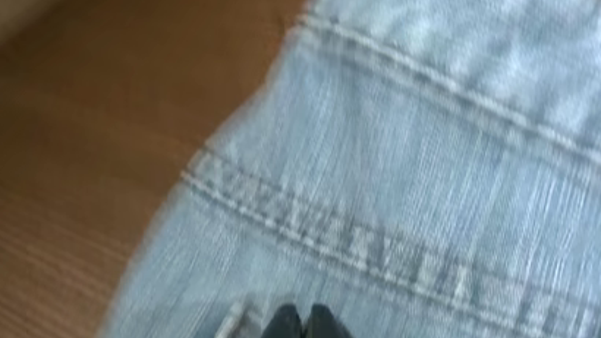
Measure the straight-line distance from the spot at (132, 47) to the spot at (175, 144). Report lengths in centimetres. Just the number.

7.8

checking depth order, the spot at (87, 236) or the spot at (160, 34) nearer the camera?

spot at (87, 236)

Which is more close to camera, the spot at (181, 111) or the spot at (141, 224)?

spot at (141, 224)

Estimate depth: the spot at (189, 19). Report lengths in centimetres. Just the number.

25.7

